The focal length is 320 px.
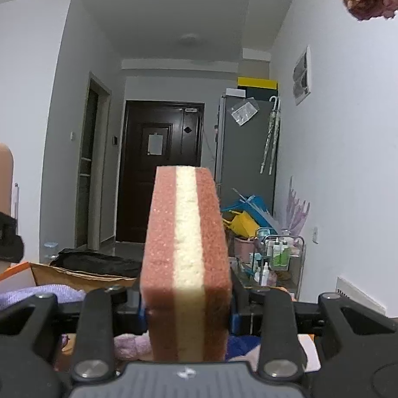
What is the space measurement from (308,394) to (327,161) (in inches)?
67.11

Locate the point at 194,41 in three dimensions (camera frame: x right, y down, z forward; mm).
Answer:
(-50, -1977, 3706)

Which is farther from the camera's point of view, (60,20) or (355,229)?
(60,20)

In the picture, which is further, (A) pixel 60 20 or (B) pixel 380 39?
(A) pixel 60 20

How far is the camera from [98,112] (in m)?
3.990

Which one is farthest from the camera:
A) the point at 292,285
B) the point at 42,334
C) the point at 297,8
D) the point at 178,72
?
the point at 178,72

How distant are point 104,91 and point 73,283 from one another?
3.956 metres

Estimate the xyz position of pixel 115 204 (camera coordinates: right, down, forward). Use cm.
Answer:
(-125.3, 8.2, 472.9)

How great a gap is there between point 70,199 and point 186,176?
3.267 metres

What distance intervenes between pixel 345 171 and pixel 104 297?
1.459 metres

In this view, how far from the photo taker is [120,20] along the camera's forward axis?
3.173 m

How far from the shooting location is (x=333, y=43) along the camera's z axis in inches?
57.77

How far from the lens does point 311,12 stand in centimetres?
179.4

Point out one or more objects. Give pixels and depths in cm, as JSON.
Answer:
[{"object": "sponge", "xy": [185, 258], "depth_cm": 10.8}]

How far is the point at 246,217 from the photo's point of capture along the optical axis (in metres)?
2.536

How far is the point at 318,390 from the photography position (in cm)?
4.8

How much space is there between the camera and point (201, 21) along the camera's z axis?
10.442 feet

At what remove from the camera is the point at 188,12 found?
9.767 ft
